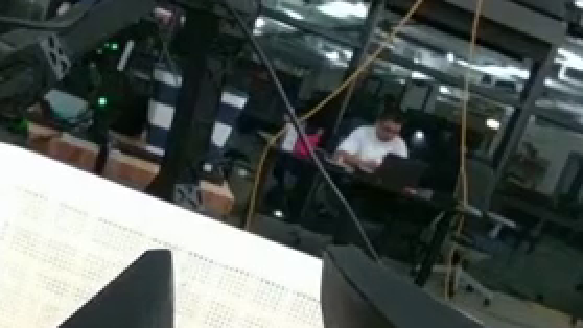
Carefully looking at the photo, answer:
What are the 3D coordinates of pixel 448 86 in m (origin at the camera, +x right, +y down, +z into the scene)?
(0.952, -0.480, 4.430)

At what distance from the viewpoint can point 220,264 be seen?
1.544ft

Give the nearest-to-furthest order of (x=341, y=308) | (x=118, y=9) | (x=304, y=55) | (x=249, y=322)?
(x=341, y=308)
(x=249, y=322)
(x=118, y=9)
(x=304, y=55)

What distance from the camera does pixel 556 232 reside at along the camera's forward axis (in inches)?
179.41

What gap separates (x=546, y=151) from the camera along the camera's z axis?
4517 millimetres

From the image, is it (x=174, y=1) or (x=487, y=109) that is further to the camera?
(x=487, y=109)

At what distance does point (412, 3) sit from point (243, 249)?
4.067 m

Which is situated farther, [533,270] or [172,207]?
[533,270]

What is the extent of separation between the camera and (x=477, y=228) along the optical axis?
449.0 centimetres

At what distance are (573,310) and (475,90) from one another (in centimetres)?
154.3

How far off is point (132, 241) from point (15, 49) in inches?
9.19

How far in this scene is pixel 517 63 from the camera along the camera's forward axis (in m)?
4.456

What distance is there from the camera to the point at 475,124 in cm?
446.1

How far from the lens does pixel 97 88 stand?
70.21 inches

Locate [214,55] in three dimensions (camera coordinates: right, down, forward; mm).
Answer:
(-84, -115, 726)

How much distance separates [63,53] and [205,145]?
8.08 inches

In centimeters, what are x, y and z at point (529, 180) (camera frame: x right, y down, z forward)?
(146.6, 10.5, 451.3)

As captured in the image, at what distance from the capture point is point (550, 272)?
179.90 inches

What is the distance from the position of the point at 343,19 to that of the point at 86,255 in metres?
3.972

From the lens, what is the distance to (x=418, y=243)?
415.8cm

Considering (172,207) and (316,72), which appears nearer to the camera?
(172,207)

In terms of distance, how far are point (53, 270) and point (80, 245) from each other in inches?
1.05

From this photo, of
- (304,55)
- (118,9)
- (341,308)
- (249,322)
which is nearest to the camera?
(341,308)
